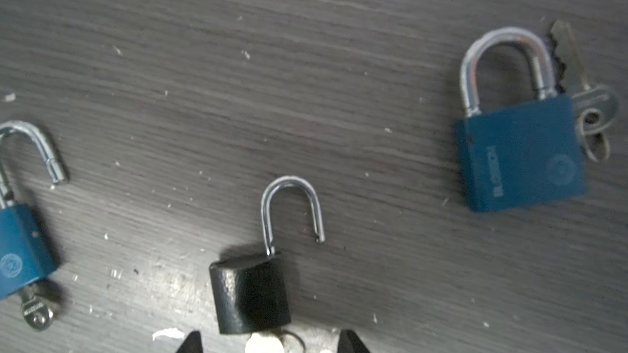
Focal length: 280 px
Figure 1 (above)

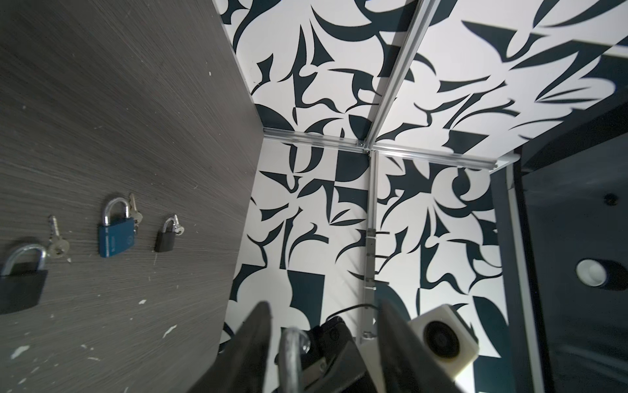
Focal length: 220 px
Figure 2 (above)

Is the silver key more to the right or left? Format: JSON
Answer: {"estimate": "left"}
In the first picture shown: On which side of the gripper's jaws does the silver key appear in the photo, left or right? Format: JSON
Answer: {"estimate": "right"}
